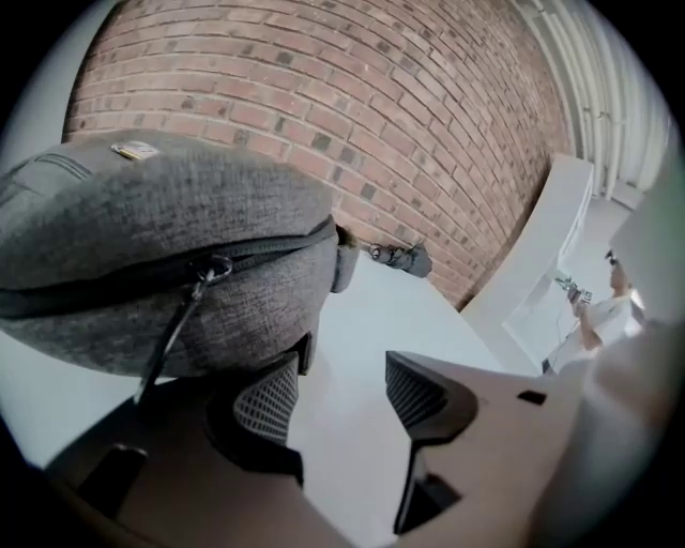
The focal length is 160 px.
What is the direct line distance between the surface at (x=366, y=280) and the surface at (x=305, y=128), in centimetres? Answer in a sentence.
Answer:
The segment joining the surface at (x=366, y=280) and the surface at (x=305, y=128) has a length of 40.5 cm.
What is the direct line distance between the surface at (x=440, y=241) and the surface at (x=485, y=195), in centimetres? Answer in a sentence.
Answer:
The segment joining the surface at (x=440, y=241) and the surface at (x=485, y=195) has a length of 31.0 cm.
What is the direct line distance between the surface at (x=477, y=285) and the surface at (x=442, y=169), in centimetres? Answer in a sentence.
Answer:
The segment joining the surface at (x=477, y=285) and the surface at (x=442, y=169) has a length of 87.6 cm.
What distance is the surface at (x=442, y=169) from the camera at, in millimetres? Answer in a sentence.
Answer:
From the lens, the surface at (x=442, y=169) is about 442 mm away.
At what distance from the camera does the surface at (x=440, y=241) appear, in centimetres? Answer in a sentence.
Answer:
The distance from the camera to the surface at (x=440, y=241) is 61.8 cm.
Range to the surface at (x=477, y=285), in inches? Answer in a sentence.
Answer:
The surface at (x=477, y=285) is at a depth of 36.2 in.
